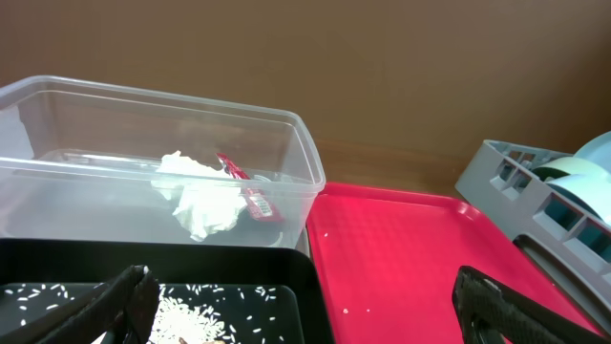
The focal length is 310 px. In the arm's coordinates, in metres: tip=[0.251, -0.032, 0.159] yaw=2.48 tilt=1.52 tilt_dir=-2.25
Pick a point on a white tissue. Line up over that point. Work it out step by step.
White tissue: pixel (211, 204)
Spot straight below the gripper: below the picture
Error right in the picture ≈ -0.062 m
Error up in the picture ≈ 0.157 m
Picture right, in the arm's axes = (cos(yaw), sin(yaw)) = (cos(2.48), sin(2.48)) = (-0.789, 0.614)
Picture up, in the arm's axes = (-sin(yaw), cos(yaw)) = (-0.614, -0.789)
Move = error right × picture right + error up × picture up = -0.062 × (-0.789, 0.614) + 0.157 × (-0.614, -0.789) = (-0.047, -0.162) m
New position = tip + move = (0.251, -0.032) + (-0.047, -0.162) = (0.204, -0.194) m
Length of the move = √((-0.047)² + (-0.162)²) = 0.169 m
Lined up already (within 0.02 m)? 0.169 ≥ 0.02, so no
